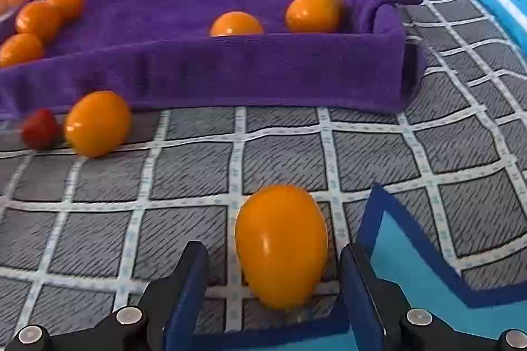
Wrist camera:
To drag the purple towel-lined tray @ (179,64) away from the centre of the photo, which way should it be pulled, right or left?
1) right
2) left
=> 2
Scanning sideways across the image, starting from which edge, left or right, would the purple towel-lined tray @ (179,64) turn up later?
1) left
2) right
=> 2
